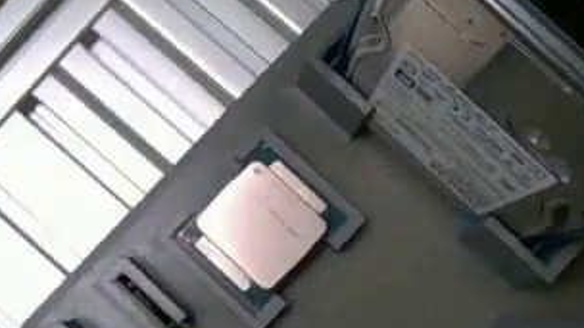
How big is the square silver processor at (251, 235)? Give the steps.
Actual span ≈ 4.8 cm
Endpoints: (219, 268), (302, 185)
Span in the image = √((302 - 219)² + (268 - 185)²) = 117 px
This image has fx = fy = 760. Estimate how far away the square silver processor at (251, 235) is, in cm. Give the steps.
Depth = focal length × actual span / span in the image = 760 × 4.8 / 117 = 31.2 cm
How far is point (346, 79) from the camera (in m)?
0.290
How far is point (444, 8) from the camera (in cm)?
19.4
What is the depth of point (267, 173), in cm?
30.7
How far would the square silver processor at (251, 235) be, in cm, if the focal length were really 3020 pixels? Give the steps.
Depth = focal length × actual span / span in the image = 3020 × 4.8 / 117 = 123.9 cm
